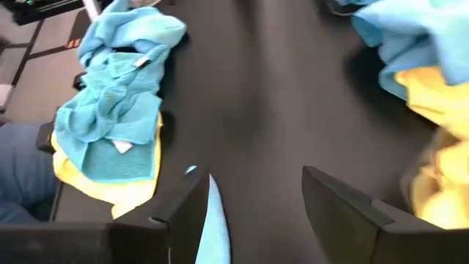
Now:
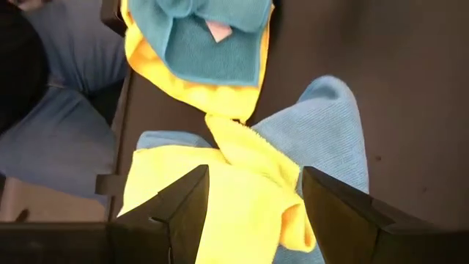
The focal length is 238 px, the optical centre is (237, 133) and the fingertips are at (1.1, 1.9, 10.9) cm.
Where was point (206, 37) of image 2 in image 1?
[113, 151]
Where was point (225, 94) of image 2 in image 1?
[130, 189]
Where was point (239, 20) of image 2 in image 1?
[135, 137]
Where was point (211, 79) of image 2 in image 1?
[119, 179]
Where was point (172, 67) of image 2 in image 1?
[89, 175]
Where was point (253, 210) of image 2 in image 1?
out of view
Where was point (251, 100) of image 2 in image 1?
[150, 190]
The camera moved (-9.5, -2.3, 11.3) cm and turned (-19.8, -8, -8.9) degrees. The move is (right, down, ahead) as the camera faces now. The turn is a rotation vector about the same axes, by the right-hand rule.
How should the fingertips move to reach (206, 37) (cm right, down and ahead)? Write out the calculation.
Same point in image 1: (113, 151)
Lens distortion: small
Corrected for the turn = (113, 151) rotated by (19.8, 8, 8.9) degrees = (153, 52)
Parallax in x = 153 − 206 = -53 px
Pixels from centre = 153 − 237 = -84 px
Depth = (focal length × move right − pixels from centre × move ahead) ÷ parallax = (238 × (-9.5) − (-84) × 11.3) ÷ (-53) = (-2261 − (-949.2)) ÷ (-53) = -1311.8 ÷ (-53) = 24.8 cm
Right of the camera = (x − centre x) × depth ÷ focal length = (206 − 237) × 24.8 ÷ 238 = -3.2 cm
Down from the camera = (y − centre y) × depth ÷ focal length = (37 − 133) × 24.8 ÷ 238 = -10.0 cm
From the fingertips = (right, down, depth) − fingertips = (-3.2, -10.0, 24.8) − (1.1, 1.9, 10.9) = (-4.3, -11.9, 13.9) cm
Would the fingertips close on that exact spot? no
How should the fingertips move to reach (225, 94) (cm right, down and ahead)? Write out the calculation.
Same point in image 1: (130, 189)
Lens distortion: small
Corrected for the turn = (130, 189) rotated by (19.8, 8, 8.9) degrees = (168, 91)
Parallax in x = 168 − 225 = -57 px
Pixels from centre = 168 − 237 = -69 px
Depth = (focal length × move right − pixels from centre × move ahead) ÷ parallax = (238 × (-9.5) − (-69) × 11.3) ÷ (-57) = (-2261 − (-779.7)) ÷ (-57) = -1481.3 ÷ (-57) = 26.0 cm
Right of the camera = (x − centre x) × depth ÷ focal length = (225 − 237) × 26.0 ÷ 238 = -1.3 cm
Down from the camera = (y − centre y) × depth ÷ focal length = (94 − 133) × 26.0 ÷ 238 = -4.3 cm
From the fingertips = (right, down, depth) − fingertips = (-1.3, -4.3, 26.0) − (1.1, 1.9, 10.9) = (-2.4, -6.2, 15.1) cm
Would the fingertips close on that exact spot? no
